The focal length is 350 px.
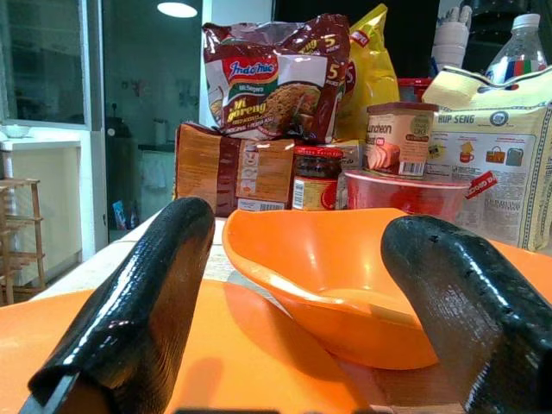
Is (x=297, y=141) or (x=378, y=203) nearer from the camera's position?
(x=378, y=203)

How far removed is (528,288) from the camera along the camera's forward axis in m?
0.062

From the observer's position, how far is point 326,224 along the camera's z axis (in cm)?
29.4

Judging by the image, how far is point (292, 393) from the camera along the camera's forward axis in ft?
0.496

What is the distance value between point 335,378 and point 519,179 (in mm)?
353

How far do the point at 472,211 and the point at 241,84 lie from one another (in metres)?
0.337

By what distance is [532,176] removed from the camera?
1.256ft

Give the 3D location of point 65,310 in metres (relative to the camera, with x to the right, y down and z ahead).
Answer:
(-0.120, 0.062, 0.199)

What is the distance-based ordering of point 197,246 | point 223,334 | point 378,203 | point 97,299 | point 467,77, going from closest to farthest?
point 97,299 → point 197,246 → point 223,334 → point 378,203 → point 467,77

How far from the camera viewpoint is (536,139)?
1.221ft

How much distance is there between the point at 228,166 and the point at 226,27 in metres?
0.201

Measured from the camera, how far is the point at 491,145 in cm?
40.4

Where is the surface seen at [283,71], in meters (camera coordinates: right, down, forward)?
(0.010, -0.169, 0.447)

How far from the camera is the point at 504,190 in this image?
1.317 ft

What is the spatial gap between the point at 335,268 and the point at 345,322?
0.441 ft

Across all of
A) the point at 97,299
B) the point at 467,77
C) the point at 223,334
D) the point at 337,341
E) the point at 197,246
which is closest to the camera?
the point at 97,299

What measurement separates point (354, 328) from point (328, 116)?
0.362 m

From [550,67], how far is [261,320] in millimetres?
443

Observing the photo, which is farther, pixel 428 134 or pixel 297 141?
pixel 297 141

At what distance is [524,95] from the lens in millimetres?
396

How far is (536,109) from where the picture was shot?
0.366m

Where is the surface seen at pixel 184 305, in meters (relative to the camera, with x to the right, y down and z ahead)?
(-0.021, 0.024, 0.080)
